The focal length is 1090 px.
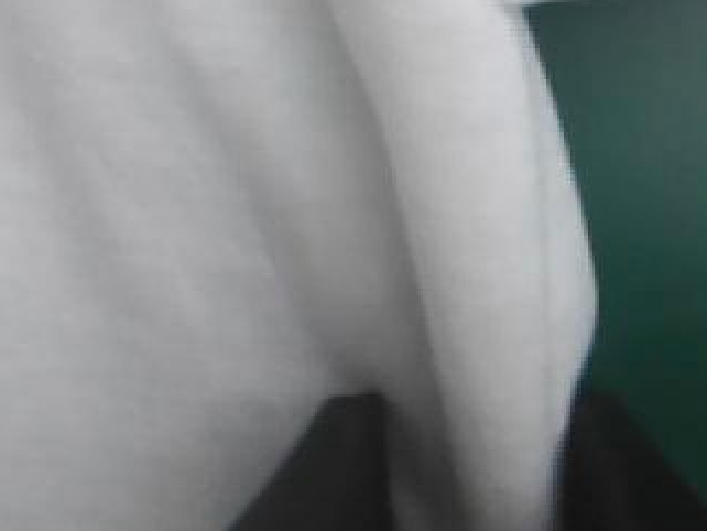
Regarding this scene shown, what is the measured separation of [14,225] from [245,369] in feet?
0.095

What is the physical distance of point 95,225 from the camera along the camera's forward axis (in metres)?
0.120

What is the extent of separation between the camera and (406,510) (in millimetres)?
125

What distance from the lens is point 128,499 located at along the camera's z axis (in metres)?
0.127

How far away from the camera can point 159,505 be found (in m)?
0.127

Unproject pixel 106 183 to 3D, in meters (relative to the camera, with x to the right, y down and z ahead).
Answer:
(-0.026, -0.009, 0.118)

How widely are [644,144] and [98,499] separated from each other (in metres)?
0.072

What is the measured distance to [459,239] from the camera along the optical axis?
0.363ft

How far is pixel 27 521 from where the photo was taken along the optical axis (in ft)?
0.420

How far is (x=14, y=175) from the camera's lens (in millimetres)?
120

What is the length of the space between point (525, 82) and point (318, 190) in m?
0.025

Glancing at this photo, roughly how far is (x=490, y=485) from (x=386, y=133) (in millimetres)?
39

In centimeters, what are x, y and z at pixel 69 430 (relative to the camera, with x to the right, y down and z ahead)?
(-3.1, 1.8, 12.6)

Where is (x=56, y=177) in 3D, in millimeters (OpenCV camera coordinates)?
(-31, -10, 119)

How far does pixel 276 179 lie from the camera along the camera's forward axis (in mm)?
117

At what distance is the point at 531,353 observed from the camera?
0.113 metres

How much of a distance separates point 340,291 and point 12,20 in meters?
0.044
